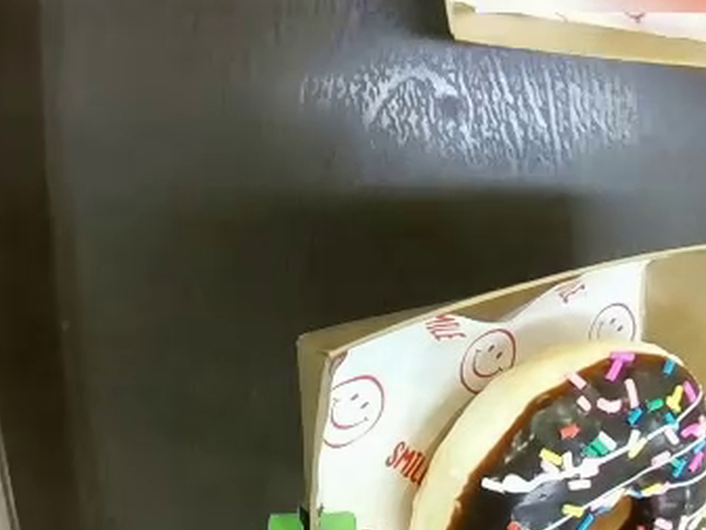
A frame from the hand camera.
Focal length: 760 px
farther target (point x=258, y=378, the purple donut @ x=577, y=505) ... point x=258, y=378
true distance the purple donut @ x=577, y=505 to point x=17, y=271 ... 17.8 cm
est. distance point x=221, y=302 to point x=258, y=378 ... 2.9 cm
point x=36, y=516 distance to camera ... 24.0 cm
